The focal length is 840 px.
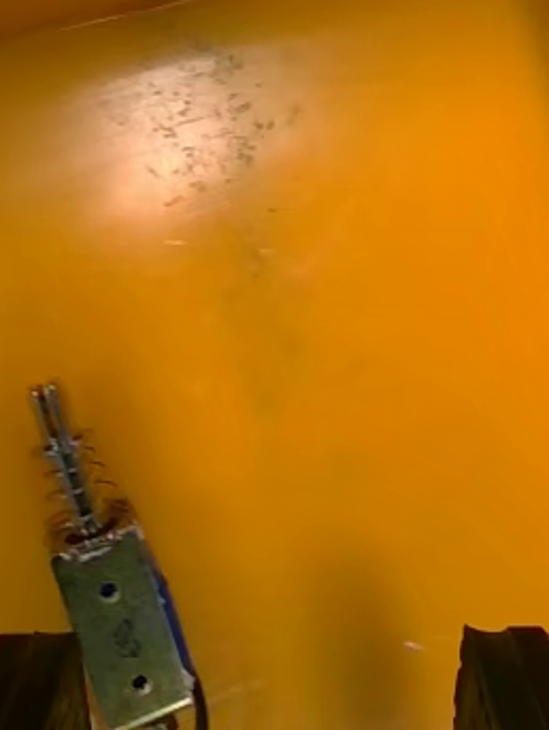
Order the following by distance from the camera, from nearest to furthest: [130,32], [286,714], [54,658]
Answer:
[54,658], [130,32], [286,714]

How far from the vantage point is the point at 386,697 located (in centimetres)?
15.8

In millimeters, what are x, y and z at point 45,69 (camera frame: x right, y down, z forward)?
(-37, -48, 131)

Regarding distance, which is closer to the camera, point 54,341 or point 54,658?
point 54,658

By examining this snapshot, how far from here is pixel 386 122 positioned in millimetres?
144

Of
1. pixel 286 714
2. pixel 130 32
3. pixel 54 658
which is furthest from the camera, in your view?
pixel 286 714

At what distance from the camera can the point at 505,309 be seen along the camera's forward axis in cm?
15.3

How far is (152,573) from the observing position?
13.2 cm

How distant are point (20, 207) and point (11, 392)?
3.0 cm

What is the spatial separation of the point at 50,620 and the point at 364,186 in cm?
9.0

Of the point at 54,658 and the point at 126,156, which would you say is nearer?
the point at 54,658

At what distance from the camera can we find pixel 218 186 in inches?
5.48

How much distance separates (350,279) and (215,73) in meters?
0.042

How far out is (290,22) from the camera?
0.452 feet

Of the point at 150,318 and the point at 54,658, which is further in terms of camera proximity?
the point at 150,318

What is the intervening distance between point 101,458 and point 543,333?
0.271ft

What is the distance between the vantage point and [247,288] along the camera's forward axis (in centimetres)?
14.3

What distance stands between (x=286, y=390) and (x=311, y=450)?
1.2cm

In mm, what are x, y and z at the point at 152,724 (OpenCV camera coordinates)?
(-19, 56, 139)

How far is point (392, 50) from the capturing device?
142mm

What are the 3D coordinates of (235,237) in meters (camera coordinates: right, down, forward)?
(-0.007, -0.022, 0.141)

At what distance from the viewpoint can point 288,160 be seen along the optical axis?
14.1 cm

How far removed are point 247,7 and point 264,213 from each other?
0.035 meters
